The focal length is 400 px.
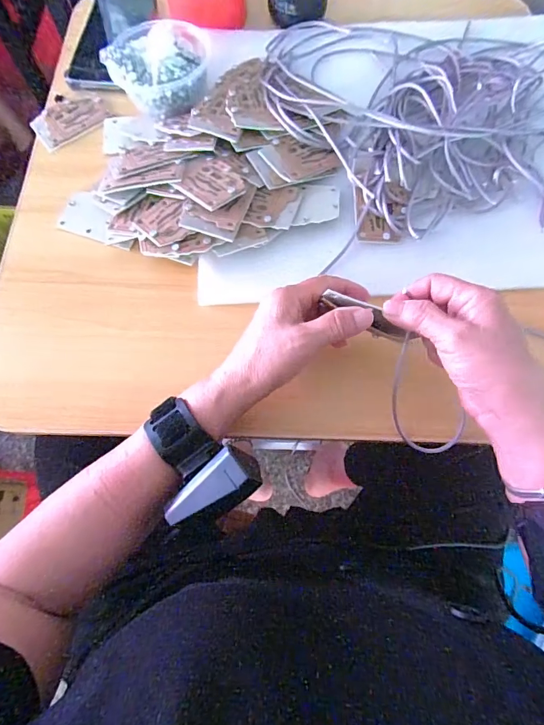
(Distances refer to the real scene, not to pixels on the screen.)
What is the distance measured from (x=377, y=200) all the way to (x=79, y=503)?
362 millimetres

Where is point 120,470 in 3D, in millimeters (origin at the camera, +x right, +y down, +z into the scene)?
(-108, 76, 282)

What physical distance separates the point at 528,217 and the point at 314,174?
217 millimetres

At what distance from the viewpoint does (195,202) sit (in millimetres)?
368

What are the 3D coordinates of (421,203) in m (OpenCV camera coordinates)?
(0.148, -0.158, 0.394)

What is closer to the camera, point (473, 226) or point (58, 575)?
point (58, 575)

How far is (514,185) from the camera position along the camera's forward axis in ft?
1.322

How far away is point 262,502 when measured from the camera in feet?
2.692

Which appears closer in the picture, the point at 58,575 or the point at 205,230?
the point at 58,575

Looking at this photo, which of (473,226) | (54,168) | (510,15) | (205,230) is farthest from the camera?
(510,15)

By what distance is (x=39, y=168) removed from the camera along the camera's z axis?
1.424ft

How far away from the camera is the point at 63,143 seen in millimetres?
447

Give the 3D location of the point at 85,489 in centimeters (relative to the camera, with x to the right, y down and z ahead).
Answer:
(-13.1, 9.0, 27.9)

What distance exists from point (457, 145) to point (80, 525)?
49.4cm

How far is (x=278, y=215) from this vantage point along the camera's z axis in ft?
1.257

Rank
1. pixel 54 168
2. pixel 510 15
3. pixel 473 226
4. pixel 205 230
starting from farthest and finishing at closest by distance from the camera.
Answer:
pixel 510 15
pixel 54 168
pixel 473 226
pixel 205 230

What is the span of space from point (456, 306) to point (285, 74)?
0.350m

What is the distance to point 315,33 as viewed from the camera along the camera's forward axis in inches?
19.11

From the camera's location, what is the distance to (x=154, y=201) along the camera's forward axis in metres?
0.393

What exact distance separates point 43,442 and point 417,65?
67.6 centimetres

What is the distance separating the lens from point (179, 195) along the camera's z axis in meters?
0.383

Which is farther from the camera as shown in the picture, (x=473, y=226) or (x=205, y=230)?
(x=473, y=226)

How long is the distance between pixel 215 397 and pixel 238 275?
14.5 centimetres
